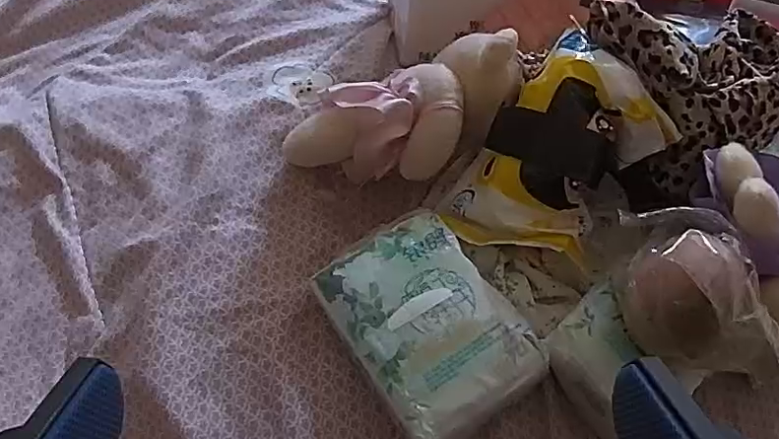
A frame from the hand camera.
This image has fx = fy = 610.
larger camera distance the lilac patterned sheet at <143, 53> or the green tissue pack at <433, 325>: the lilac patterned sheet
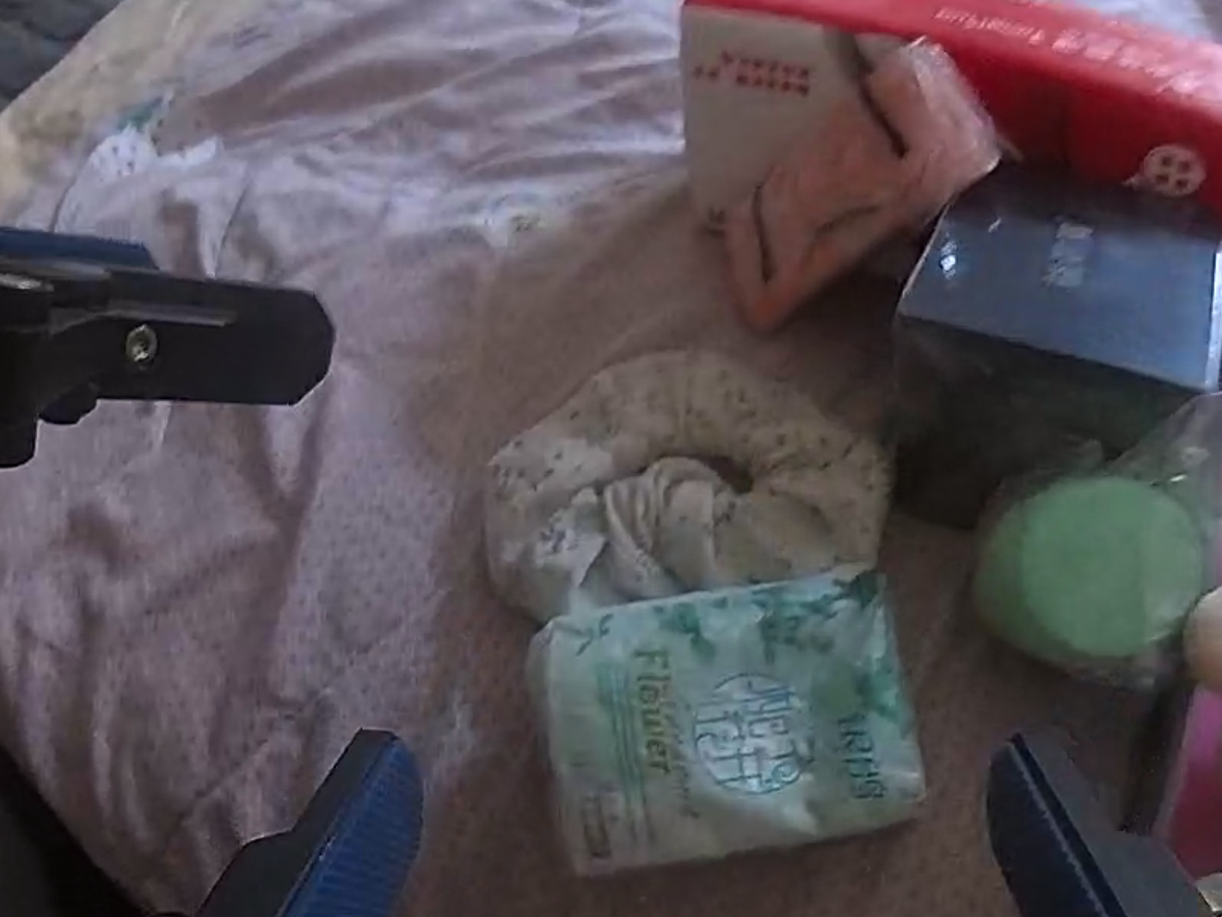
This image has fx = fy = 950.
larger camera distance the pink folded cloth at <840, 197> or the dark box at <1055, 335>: the pink folded cloth
